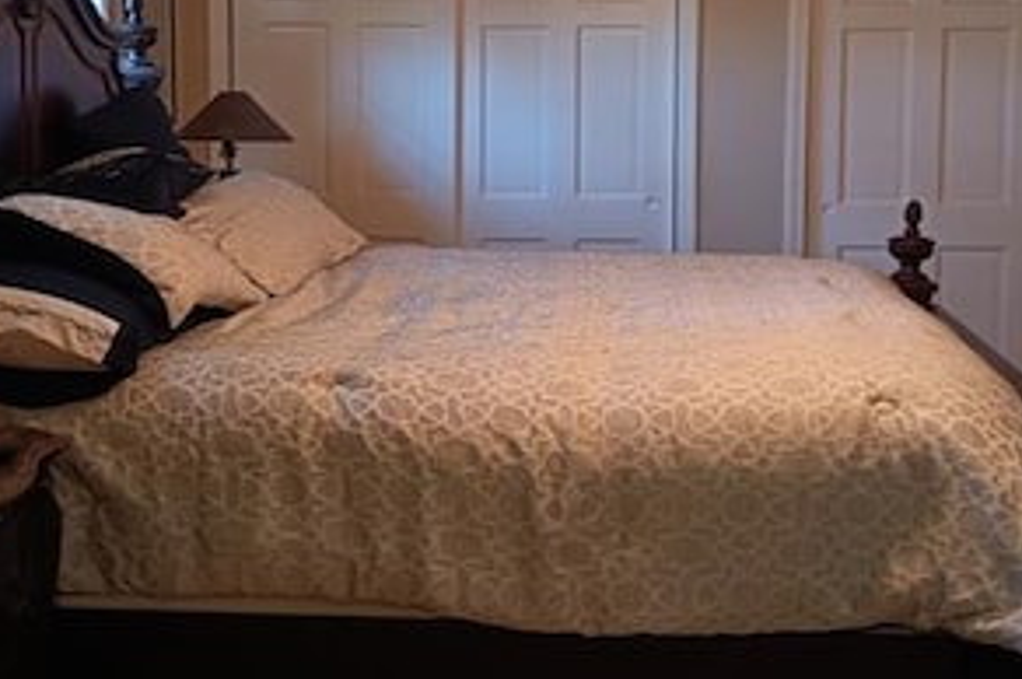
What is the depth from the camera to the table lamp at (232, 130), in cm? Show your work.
Edge pixels: (224, 90), (280, 144)
True size across the line of sight ≈ 23.5 cm
Size in the image = √((280 − 224)² + (144 − 90)²) = 78 px
Focal length ≈ 1540 px
Distance = focal length × true size / size in the image = 1540 × 23.5 / 78 = 464.0 cm
